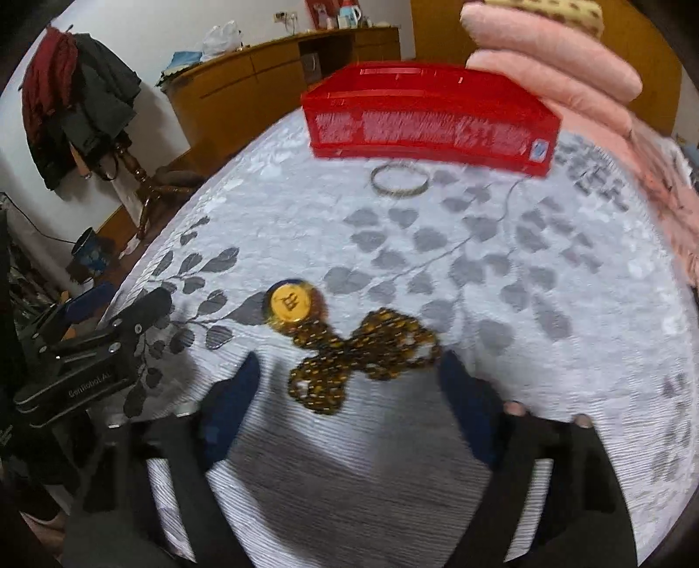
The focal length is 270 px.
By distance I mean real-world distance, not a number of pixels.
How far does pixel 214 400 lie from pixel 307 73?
2.038 metres

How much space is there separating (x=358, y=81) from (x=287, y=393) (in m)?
0.437

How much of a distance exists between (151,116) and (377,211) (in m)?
1.854

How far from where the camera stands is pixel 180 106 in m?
1.103

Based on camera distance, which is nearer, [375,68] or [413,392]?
[413,392]

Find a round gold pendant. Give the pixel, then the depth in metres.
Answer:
(291, 302), 0.143 metres

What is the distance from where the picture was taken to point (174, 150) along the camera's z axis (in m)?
1.351

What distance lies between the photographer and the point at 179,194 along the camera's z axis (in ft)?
3.742

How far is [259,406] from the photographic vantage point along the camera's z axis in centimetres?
11.8

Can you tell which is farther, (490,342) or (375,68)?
(375,68)

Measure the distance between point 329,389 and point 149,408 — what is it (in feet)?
0.386

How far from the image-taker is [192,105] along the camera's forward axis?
103.8cm

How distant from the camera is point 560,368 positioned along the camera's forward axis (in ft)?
0.345

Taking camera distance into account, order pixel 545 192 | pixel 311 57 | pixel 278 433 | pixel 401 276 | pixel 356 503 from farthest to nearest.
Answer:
1. pixel 311 57
2. pixel 545 192
3. pixel 401 276
4. pixel 278 433
5. pixel 356 503

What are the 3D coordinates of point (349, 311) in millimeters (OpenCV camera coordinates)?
(-1, 13, 145)

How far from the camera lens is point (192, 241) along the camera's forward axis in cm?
20.2

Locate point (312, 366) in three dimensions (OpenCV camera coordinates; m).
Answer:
(-0.018, 0.038, 0.122)

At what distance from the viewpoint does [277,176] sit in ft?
0.790
